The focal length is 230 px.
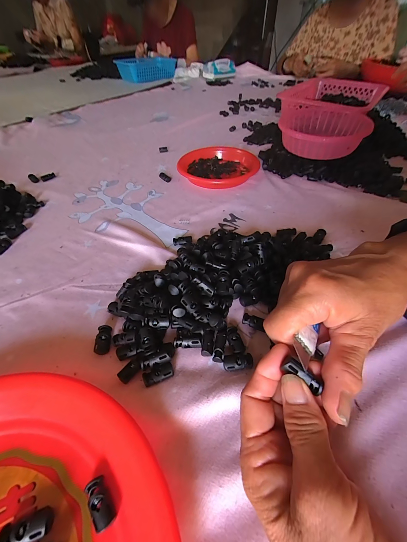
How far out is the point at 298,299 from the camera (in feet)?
0.54

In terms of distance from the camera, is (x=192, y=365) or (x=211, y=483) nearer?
(x=211, y=483)

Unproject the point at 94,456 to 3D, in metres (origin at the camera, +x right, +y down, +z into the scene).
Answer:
(-0.082, 0.139, 0.173)

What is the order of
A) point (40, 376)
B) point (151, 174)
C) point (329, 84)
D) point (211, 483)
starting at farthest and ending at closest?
1. point (329, 84)
2. point (151, 174)
3. point (40, 376)
4. point (211, 483)

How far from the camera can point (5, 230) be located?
0.36m

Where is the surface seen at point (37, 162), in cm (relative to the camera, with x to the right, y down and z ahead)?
(-37.1, -24.2, 52.0)

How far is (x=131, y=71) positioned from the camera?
105.8 cm

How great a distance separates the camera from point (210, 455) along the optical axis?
17.7 cm

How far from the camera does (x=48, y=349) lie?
237 millimetres

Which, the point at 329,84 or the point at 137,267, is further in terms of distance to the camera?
the point at 329,84

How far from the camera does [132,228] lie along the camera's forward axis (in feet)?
1.19

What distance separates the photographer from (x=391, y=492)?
0.16 meters

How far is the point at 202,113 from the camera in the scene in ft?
2.46

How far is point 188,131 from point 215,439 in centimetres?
69.7

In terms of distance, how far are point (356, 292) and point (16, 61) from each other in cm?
226.1

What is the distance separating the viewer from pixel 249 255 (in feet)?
0.92

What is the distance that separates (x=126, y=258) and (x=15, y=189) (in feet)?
0.99

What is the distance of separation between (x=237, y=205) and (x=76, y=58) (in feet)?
6.24

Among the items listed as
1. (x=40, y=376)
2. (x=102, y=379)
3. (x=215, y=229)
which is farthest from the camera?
(x=215, y=229)

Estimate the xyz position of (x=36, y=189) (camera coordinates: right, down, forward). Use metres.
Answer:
(-0.322, -0.158, 0.449)

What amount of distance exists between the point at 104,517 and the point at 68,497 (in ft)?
0.10

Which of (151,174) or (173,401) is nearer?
(173,401)

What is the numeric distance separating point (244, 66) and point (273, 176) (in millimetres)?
1012
